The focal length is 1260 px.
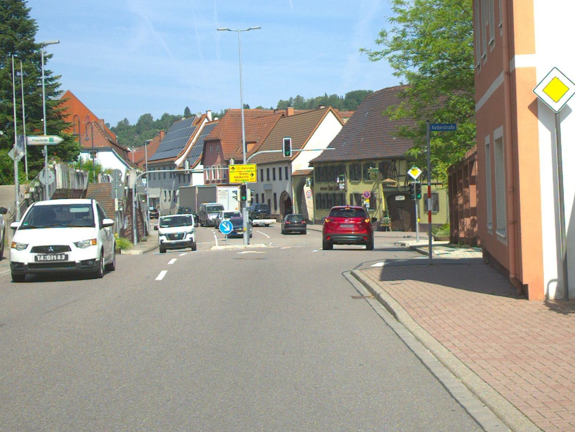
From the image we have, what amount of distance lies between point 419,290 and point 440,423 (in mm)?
10863

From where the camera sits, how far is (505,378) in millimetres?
10296

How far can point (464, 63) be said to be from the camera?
41.4 meters

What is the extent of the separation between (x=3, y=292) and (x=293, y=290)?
4987 millimetres

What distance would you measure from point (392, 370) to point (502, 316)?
172 inches

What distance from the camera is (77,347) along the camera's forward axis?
12.7m

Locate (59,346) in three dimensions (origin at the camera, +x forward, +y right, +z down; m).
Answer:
(12.87, -2.33, 1.32)

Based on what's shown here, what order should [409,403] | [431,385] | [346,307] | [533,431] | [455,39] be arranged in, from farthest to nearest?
1. [455,39]
2. [346,307]
3. [431,385]
4. [409,403]
5. [533,431]

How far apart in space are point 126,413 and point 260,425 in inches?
42.9

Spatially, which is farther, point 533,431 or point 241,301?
point 241,301

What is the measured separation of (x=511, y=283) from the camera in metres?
19.4

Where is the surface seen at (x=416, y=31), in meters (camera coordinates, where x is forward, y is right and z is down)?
(41.10, 4.22, -5.99)

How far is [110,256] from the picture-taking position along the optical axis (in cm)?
2367

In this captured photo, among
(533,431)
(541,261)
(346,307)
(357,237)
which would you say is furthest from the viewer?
(357,237)

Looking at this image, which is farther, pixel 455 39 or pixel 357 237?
pixel 357 237

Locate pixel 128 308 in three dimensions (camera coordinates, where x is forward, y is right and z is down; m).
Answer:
(17.12, -2.17, 1.25)

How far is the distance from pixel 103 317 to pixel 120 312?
0.57 m

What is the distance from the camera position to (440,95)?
135 ft

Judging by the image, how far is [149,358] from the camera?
11.8 m

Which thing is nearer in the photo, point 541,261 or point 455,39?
point 541,261

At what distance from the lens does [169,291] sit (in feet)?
66.2

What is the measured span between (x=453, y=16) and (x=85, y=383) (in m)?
35.6

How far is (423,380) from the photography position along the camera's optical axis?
1054 cm
